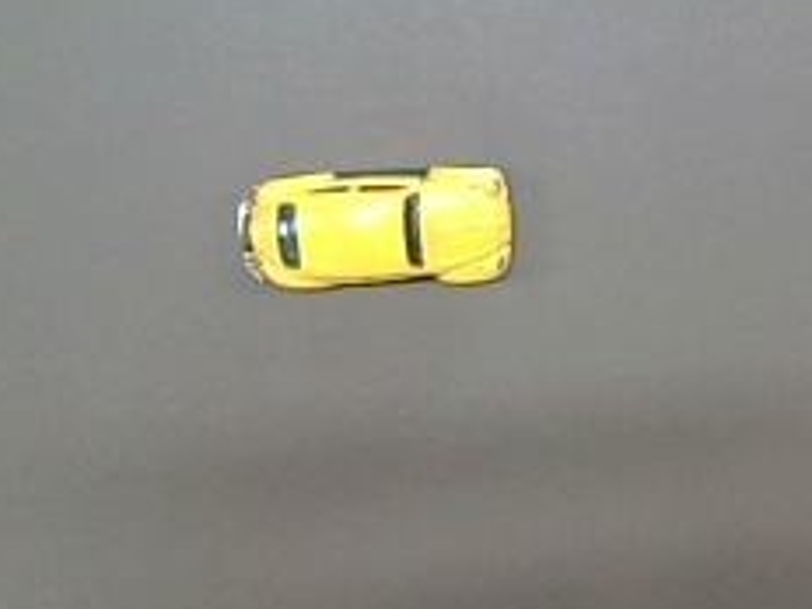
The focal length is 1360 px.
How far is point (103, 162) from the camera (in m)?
0.559
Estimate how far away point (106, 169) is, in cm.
56.0
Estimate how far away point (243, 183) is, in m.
0.563
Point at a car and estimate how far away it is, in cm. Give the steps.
Pixel: (379, 229)
Edge pixels: (239, 231), (512, 224)
Size in the image = √((512 − 239)² + (231 − 224)²) = 273 px
Real size ≈ 11.0 cm
Depth = focal length × real size / size in the image = 1360 × 11.0 / 273 = 54.8 cm
